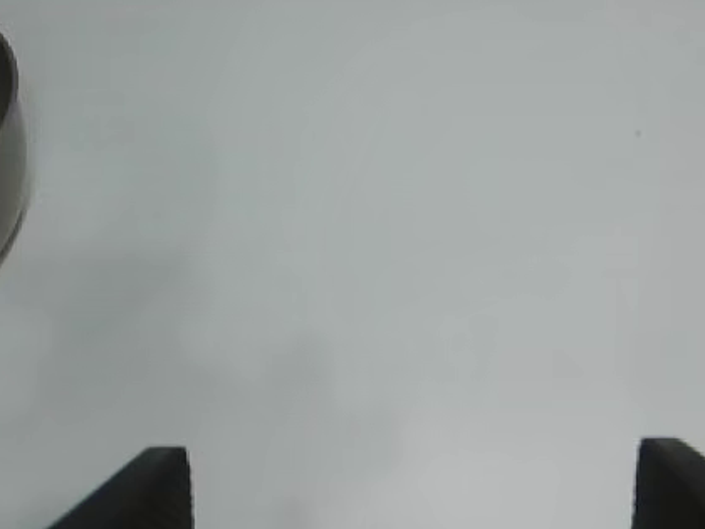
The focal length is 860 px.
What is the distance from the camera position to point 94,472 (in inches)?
13.69

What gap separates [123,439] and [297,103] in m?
0.237

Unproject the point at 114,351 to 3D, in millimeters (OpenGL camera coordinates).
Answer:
(-105, -39, -390)

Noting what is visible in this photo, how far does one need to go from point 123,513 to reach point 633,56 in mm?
510

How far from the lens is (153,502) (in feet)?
0.342

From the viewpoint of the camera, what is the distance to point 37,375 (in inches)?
15.04

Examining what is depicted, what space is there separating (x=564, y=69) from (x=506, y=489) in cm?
29.5

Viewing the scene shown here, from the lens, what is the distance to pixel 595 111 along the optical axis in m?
0.500

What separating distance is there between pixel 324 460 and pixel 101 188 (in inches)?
8.14

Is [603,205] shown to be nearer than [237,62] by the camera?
Yes

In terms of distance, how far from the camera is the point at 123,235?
440 mm

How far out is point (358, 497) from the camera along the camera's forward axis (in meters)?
0.336

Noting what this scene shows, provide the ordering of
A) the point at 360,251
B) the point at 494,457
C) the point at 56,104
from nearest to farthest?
the point at 494,457 < the point at 360,251 < the point at 56,104

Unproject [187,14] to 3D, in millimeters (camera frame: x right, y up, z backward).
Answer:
(-109, 166, -584)

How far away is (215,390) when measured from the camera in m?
0.373

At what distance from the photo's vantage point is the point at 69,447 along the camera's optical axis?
35.6 cm

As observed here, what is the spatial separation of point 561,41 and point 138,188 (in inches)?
11.11

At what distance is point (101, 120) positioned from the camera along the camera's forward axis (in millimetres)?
506

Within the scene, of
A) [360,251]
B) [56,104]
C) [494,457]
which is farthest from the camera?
[56,104]

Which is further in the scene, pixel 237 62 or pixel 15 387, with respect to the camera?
pixel 237 62

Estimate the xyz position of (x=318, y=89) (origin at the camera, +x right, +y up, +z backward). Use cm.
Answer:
(-2.0, 10.5, -52.3)

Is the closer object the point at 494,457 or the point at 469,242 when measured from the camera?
the point at 494,457

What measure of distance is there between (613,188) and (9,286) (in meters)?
0.307
